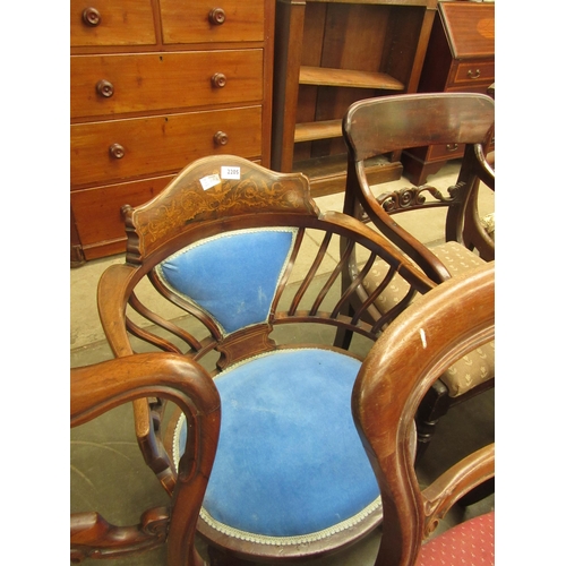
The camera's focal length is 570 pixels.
How far does the camera sit from the upholstered chair seat cushion at (289, 449) (cm)?

~98.4 centimeters.

Compute the depth of the curved chair arm at (122, 349) in camera coordinates. In cm, please.

~85.8 centimeters.

What's your best estimate of how long the floral marquetry inlay at (214, 200) is (cm)?

~32.5 centimeters.

